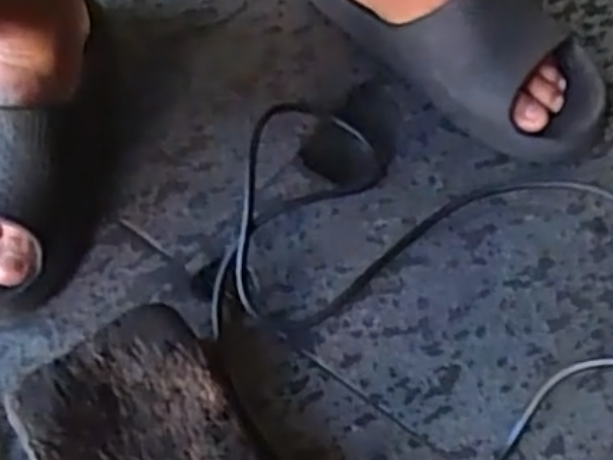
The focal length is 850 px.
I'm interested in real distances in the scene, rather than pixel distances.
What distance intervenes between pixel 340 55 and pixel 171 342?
0.974 ft

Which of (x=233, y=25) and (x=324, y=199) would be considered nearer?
(x=324, y=199)

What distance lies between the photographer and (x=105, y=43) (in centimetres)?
68.3

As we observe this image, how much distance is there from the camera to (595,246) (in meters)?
0.580

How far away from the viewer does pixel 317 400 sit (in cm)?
52.8

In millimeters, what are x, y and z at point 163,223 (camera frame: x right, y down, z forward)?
(-99, -3, 607)

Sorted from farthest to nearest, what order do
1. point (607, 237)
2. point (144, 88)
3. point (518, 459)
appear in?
1. point (144, 88)
2. point (607, 237)
3. point (518, 459)

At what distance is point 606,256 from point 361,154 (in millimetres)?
192

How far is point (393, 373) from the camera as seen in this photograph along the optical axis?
0.534 m

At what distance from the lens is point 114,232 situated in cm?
60.1

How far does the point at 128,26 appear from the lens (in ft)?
2.335

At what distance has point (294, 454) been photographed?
0.504 m

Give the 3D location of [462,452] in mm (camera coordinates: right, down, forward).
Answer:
(96, 136, 504)

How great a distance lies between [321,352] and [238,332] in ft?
0.184

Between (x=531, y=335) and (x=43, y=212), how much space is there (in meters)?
0.329

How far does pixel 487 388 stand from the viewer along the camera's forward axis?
52.6 centimetres

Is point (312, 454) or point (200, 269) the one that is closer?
point (312, 454)

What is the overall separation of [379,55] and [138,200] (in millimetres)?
218

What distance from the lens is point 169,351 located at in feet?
1.616

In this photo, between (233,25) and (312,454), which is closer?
(312,454)

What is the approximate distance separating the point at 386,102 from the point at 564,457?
30.4 centimetres

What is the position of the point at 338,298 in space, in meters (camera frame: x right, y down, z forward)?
(0.022, 0.046, 0.568)

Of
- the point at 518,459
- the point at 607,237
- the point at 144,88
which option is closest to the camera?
the point at 518,459
